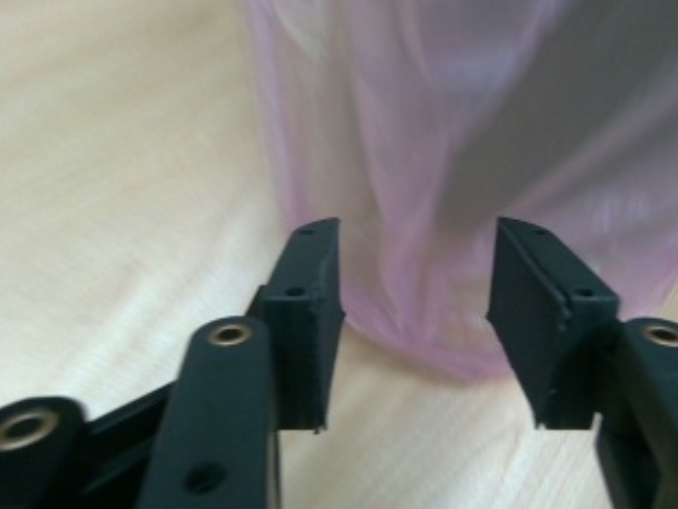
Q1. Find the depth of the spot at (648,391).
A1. 59 mm

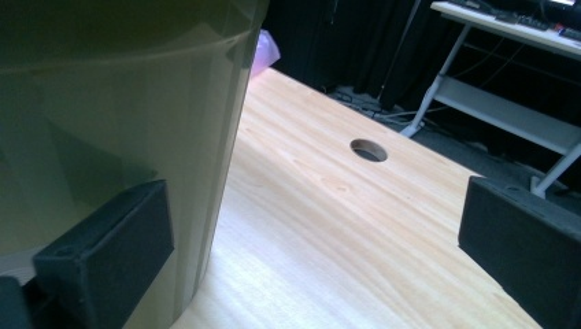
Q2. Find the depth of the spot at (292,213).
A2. 269 mm

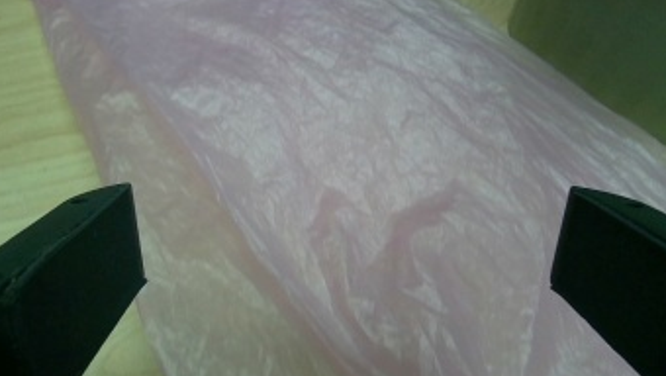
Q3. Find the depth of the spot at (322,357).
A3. 141 mm

